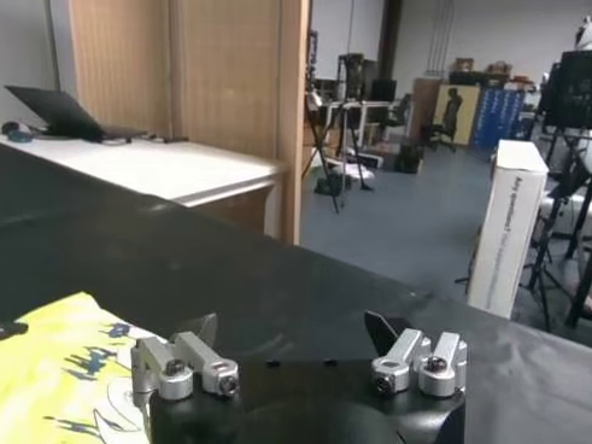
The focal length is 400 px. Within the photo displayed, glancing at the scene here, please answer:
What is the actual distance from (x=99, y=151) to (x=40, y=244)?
0.85 m

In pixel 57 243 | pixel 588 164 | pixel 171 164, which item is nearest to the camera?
pixel 57 243

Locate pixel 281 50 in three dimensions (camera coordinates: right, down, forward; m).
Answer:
(-0.058, -0.667, 1.549)

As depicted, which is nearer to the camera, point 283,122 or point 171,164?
point 171,164

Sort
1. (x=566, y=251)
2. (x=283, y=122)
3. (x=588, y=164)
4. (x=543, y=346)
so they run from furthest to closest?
(x=588, y=164) → (x=566, y=251) → (x=283, y=122) → (x=543, y=346)

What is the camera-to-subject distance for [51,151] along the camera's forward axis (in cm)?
132.3

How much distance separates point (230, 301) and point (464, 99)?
7.20 m

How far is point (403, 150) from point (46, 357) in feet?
16.83

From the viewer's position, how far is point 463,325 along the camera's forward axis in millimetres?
503

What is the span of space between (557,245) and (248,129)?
2.46 meters

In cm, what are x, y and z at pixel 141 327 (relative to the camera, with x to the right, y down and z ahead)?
(-17.9, 12.2, 44.8)

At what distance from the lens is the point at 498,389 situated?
1.319ft

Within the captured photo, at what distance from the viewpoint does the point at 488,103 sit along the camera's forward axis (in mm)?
6670

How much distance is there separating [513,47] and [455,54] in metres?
0.85

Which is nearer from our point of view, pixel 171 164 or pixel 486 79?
pixel 171 164

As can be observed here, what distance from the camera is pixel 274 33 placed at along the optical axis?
1547 millimetres

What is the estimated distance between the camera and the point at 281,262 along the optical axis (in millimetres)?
628

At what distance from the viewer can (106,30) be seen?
200.3 cm

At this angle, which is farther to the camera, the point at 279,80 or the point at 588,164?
the point at 588,164

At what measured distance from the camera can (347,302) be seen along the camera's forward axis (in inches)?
21.03

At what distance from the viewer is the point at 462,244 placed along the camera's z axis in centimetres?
297.2

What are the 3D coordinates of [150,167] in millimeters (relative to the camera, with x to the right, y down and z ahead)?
(-450, -169, 1200)

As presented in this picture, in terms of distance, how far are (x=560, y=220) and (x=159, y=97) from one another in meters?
3.14
